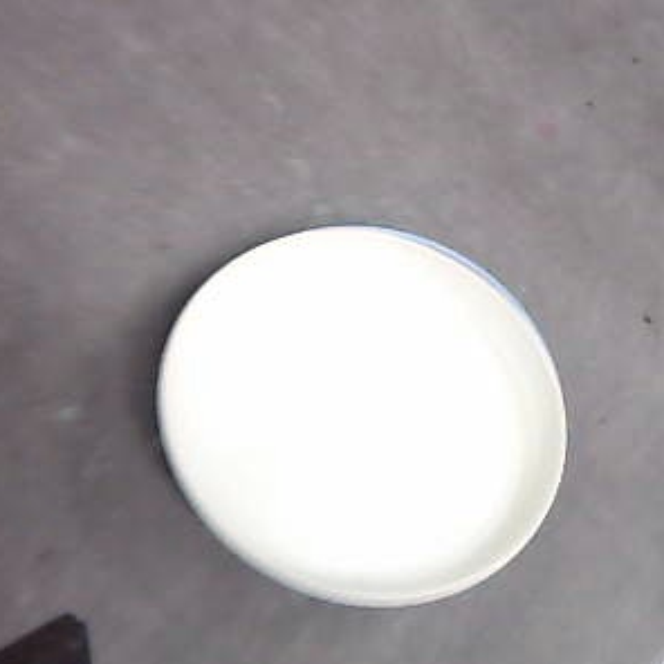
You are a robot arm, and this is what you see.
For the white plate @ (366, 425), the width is 20.1 centimeters.
